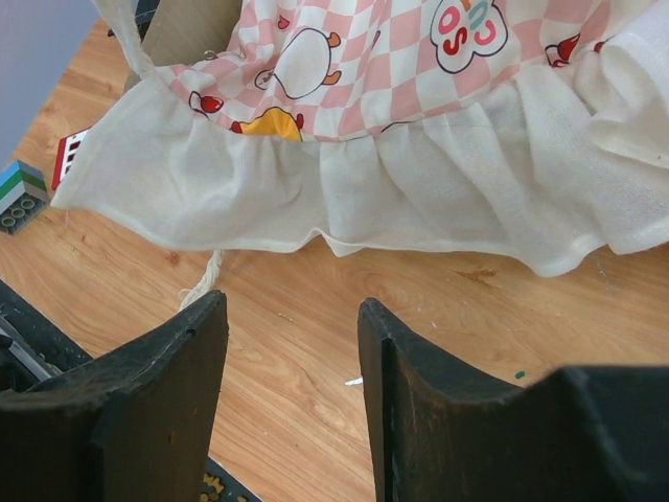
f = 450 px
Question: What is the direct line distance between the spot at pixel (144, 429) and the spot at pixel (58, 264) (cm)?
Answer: 46.6 cm.

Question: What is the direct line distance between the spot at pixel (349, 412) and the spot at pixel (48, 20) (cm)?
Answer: 64.7 cm.

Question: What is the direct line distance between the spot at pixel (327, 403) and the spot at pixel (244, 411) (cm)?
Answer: 6.7 cm.

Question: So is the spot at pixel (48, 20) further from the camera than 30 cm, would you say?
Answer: Yes.

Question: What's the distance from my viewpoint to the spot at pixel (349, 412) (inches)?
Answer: 12.0 in.

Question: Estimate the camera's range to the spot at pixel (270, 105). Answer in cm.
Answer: 23.5 cm.

